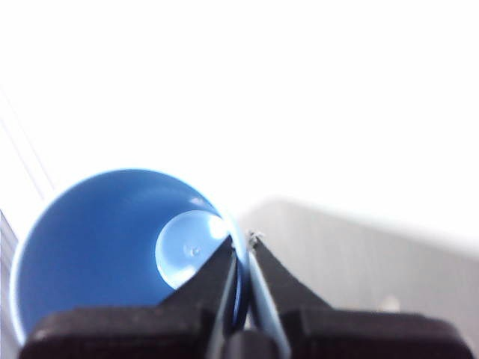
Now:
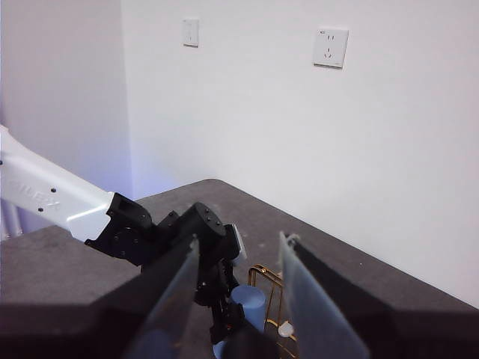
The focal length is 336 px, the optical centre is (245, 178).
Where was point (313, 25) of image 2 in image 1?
out of view
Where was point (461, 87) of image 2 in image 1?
out of view
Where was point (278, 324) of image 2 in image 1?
out of view
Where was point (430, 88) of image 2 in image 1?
out of view
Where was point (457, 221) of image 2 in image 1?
out of view
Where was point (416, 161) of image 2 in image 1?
out of view
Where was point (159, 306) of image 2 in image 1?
on the gripper
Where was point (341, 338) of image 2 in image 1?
on the gripper
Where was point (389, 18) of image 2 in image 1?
out of view
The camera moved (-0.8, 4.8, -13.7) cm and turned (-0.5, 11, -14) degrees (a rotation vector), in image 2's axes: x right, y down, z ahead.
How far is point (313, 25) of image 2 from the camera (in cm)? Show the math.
Match in image 1: out of view, so can't triangulate
Estimated depth ≈ 84.6 cm
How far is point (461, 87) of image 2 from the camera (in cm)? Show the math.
Match in image 1: out of view, so can't triangulate
Estimated depth ≈ 67.3 cm
